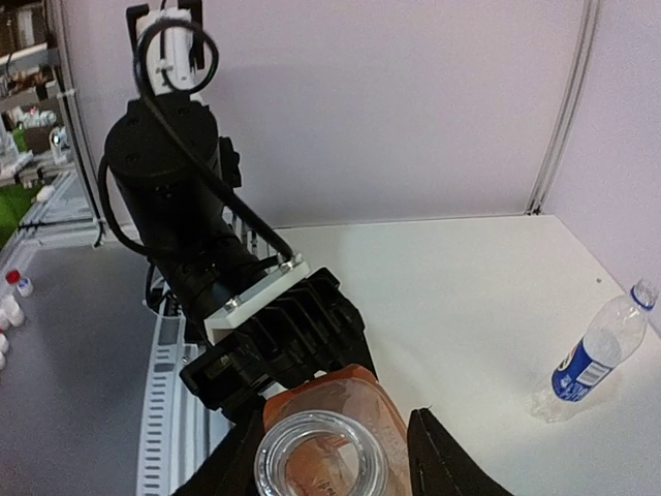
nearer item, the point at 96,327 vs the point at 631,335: point at 631,335
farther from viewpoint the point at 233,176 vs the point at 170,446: point at 170,446
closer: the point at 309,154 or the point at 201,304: point at 201,304
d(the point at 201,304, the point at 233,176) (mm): 105
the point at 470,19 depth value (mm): 512
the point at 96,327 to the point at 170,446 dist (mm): 238
